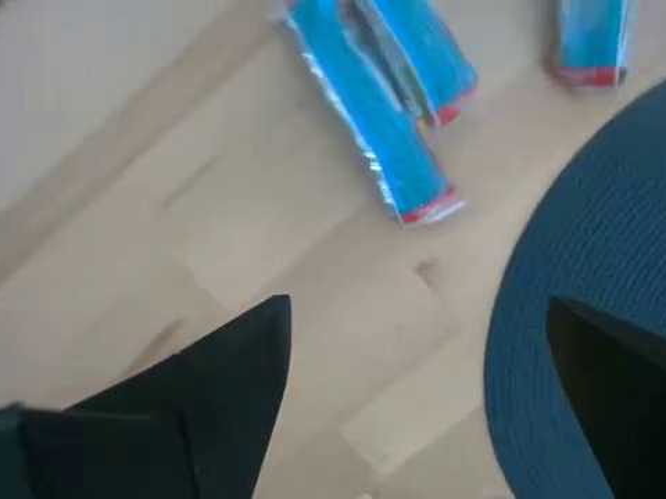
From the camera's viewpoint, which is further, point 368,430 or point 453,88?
point 368,430

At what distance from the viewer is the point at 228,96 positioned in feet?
0.763

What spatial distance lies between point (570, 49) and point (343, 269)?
0.533ft

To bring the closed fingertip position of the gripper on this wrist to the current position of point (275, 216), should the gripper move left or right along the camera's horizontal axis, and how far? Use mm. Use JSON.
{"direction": "left", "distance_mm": 51}

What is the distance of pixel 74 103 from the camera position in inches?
9.23

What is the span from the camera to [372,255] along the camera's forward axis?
9.85 inches

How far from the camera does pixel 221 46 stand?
227 millimetres

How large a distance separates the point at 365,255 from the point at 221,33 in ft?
0.444

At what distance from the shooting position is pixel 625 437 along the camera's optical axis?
0.073 meters

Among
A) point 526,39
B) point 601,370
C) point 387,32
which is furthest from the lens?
point 526,39

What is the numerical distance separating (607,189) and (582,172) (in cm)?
1.8

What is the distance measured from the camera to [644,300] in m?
0.254

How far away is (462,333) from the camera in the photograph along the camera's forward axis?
0.260 m

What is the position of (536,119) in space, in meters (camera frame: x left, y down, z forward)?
(-0.111, -0.071, 0.233)

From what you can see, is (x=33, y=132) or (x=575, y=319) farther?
(x=33, y=132)

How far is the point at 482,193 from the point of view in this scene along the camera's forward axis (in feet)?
0.794

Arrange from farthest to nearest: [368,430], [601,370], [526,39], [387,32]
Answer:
[368,430]
[526,39]
[387,32]
[601,370]

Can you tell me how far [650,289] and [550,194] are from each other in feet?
0.293

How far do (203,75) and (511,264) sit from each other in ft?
0.638

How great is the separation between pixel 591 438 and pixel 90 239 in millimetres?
248

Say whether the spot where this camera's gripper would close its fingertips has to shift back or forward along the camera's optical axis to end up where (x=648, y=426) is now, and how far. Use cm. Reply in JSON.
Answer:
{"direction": "back", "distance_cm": 4.1}

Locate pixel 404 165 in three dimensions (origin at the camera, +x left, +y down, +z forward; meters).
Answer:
(-0.035, -0.041, 0.215)

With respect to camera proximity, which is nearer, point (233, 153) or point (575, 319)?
point (575, 319)

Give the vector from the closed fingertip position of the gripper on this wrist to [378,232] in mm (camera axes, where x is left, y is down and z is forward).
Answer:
(-5, -28, 139)

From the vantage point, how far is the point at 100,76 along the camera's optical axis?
23.2 centimetres

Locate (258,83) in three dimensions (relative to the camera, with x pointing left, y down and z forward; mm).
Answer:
(37, -84, 231)

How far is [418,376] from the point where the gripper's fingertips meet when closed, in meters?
0.172
